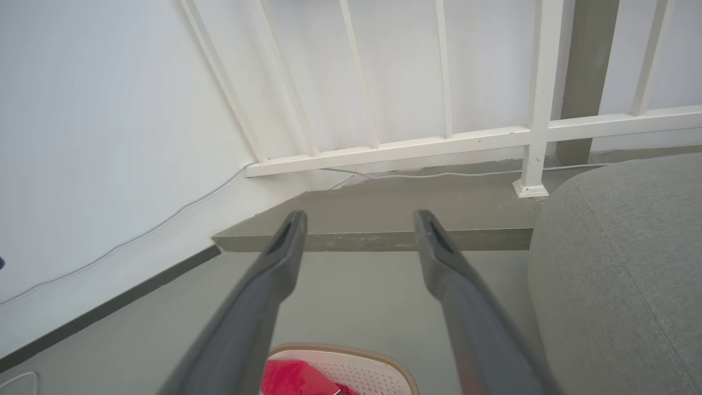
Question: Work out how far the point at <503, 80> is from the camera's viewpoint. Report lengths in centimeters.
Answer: Estimated at 77.9cm.

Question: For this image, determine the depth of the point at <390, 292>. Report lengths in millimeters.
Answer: Looks like 644mm.

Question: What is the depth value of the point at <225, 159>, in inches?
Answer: Close to 33.5in.

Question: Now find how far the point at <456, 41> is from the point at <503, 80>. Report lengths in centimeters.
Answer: The distance is about 18.3cm.

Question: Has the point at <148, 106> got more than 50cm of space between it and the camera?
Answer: yes

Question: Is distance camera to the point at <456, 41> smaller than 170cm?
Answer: yes

